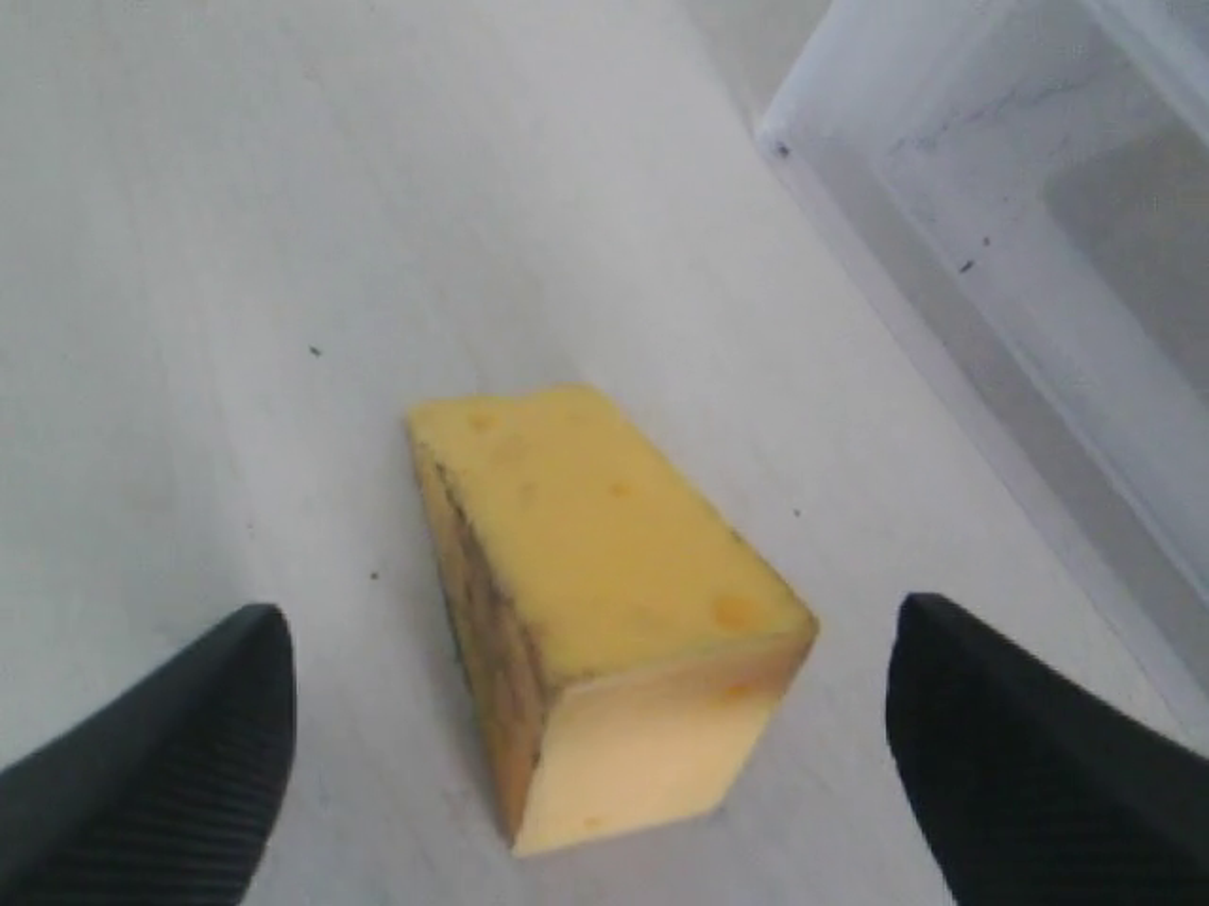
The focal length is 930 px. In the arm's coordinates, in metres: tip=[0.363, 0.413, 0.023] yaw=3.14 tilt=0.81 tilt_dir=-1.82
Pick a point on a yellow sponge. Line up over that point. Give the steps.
Yellow sponge: pixel (605, 604)
Spot straight below the gripper: (596, 661)
Gap right in the image ≈ -0.003 m
Gap up in the image ≈ 0.005 m
Image right, in the arm's axes = (cos(yaw), sin(yaw)) = (cos(3.14), sin(3.14)) = (-1.000, 0.002)
Image up, in the arm's axes = (-sin(yaw), cos(yaw)) = (-0.002, -1.000)
Move = gap right * image right + gap up * image up = -0.003 * (-1.000, 0.002) + 0.005 * (-0.002, -1.000) = (0.003, -0.005) m
Target = tip + move = (0.363, 0.413) + (0.003, -0.005) = (0.366, 0.408) m
Distance to move = sqrt(0.003^2 + (-0.005)^2) = 0.006 m
Already lined up (within 0.02 m)? 0.006 < 0.02, so yes
